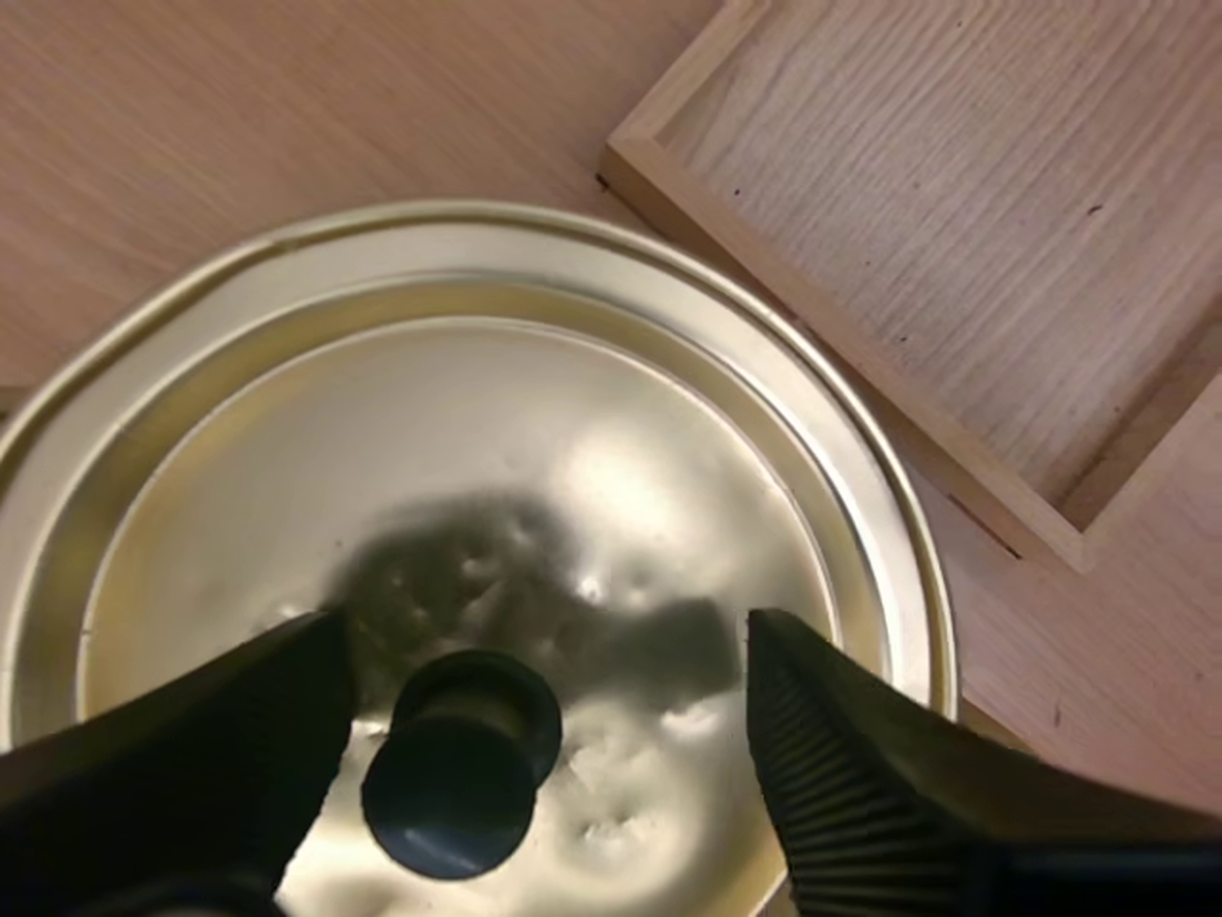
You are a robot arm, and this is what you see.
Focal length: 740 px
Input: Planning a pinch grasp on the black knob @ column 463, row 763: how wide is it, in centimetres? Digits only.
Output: 2.1
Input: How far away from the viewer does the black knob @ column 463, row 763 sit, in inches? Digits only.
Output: 3.9
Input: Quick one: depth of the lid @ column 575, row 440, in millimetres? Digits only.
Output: 127
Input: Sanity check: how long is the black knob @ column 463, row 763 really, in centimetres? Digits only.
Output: 3.4
